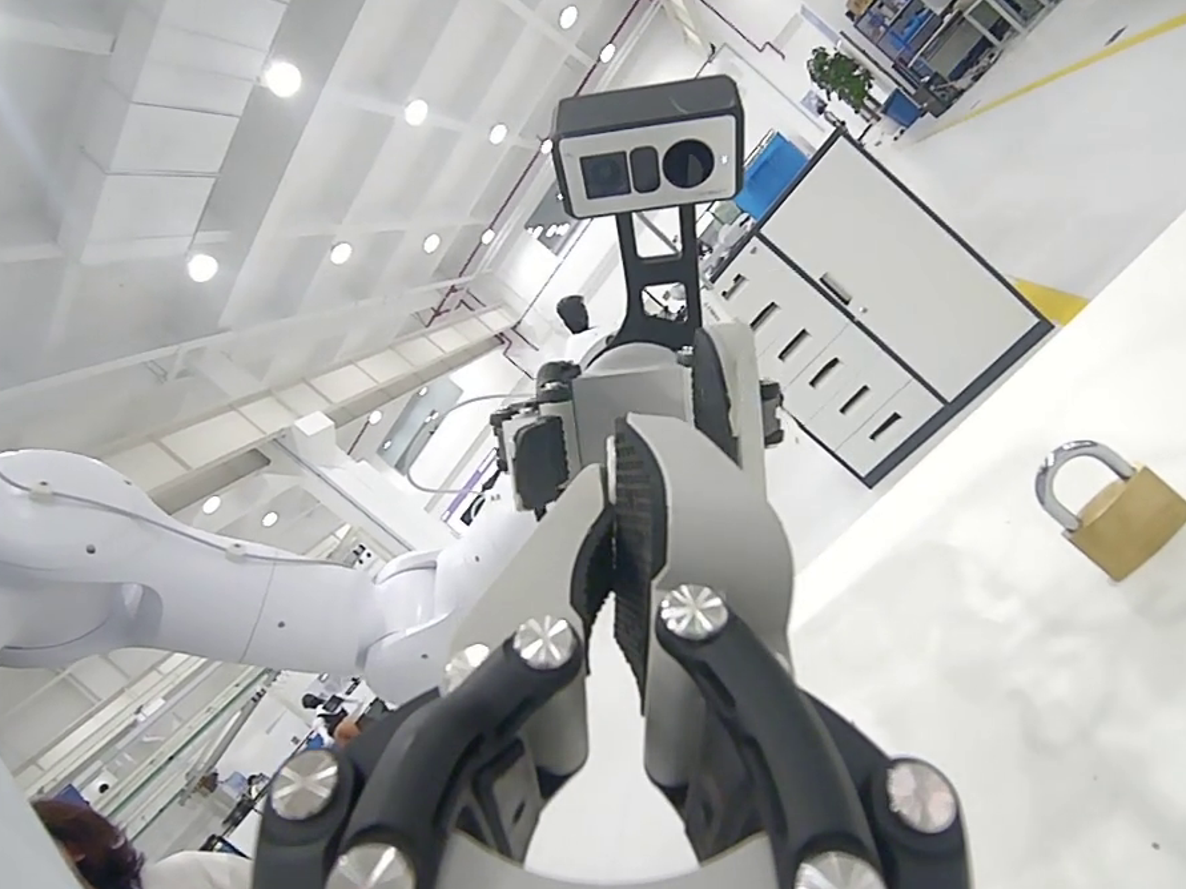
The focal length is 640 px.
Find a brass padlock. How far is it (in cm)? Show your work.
Position in the image: (1136, 511)
Edge pixels: (1070, 542), (1136, 467)
Size in the image = √((1136 - 1070)² + (542 - 467)²) = 100 px
True size ≈ 4.4 cm
Distance = focal length × true size / size in the image = 640 × 4.4 / 100 = 28.2 cm
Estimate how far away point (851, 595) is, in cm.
47.8
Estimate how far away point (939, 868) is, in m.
0.068
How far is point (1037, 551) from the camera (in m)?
0.335
